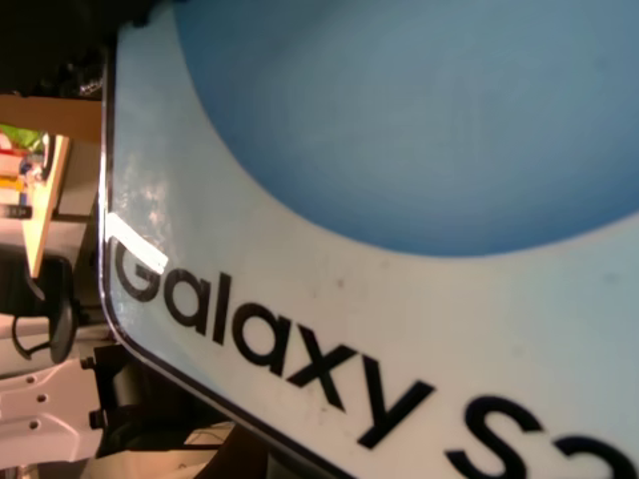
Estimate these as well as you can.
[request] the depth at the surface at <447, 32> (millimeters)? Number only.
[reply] 34
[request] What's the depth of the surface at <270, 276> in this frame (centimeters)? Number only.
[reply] 4.5
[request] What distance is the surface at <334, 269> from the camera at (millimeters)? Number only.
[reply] 42
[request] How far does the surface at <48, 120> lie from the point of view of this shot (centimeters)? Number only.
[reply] 67.8
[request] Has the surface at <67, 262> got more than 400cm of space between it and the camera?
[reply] No
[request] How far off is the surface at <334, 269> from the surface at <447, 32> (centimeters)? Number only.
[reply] 2.2
